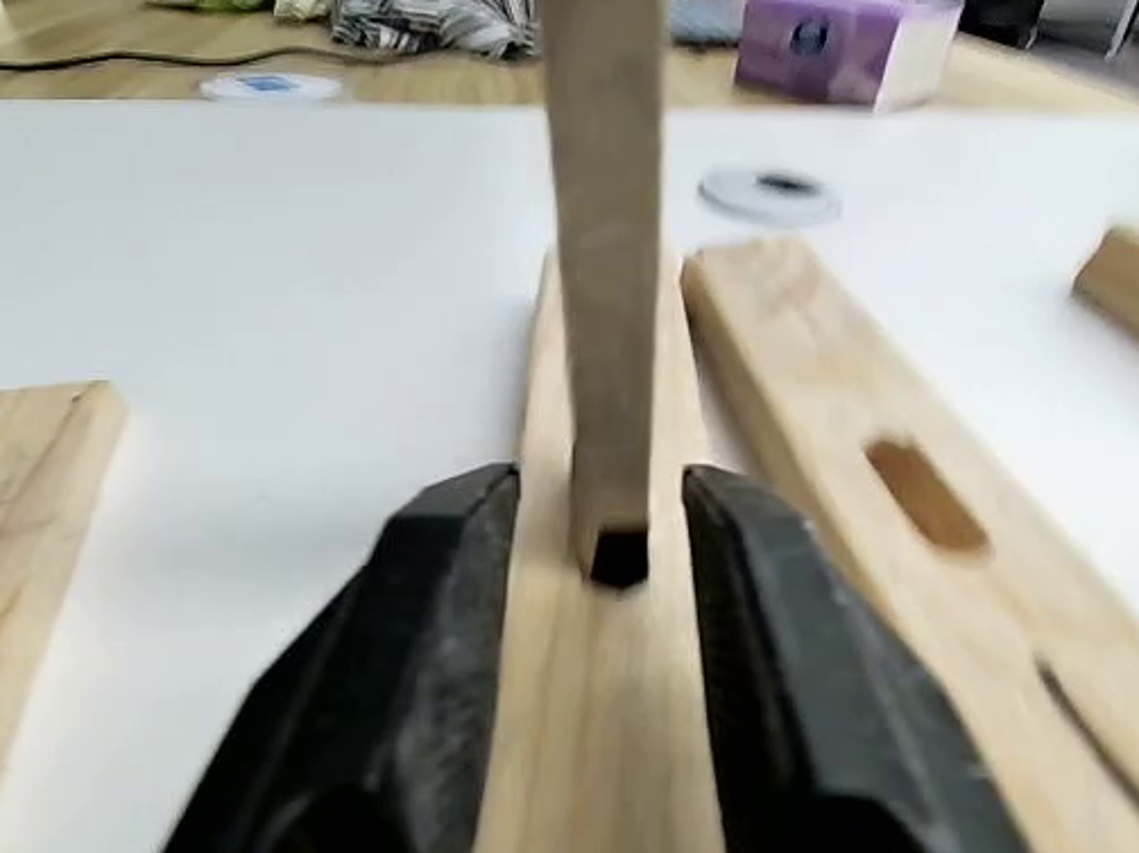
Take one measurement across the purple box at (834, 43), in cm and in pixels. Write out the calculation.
True size: about 14.4 cm
Opposite edges: (742, 34), (947, 54)
Size in the image = sqrt((947 - 742)^2 + (54 - 34)^2) = 206 px
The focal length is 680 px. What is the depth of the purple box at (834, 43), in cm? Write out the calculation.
Distance from the camera = focal length * true size / size in the image = 680 * 14.4 / 206 = 47.5 cm
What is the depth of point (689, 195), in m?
0.278
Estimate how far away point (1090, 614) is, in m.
0.105
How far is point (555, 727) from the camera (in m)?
0.093
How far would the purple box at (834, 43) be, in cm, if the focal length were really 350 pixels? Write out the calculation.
Distance from the camera = focal length * true size / size in the image = 350 * 14.4 / 206 = 24.5 cm
